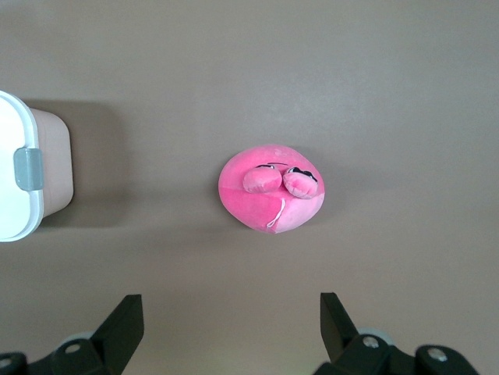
Prompt: Seen in the photo, is the toy @ column 270, row 187 positioned left or right of the box lid @ column 21, row 164?
Response: right

Prompt: Is it true that advancing the gripper 60 centimetres would make its fingertips undershoot the box lid @ column 21, row 164?
Response: No

Prompt: Does moving the gripper forward 20 centimetres result in the fingertips stopping short of the toy @ column 270, row 187?
Response: Yes

Prompt: Which vertical direction in the image leads the gripper toward the toy @ column 270, row 187?
Response: up

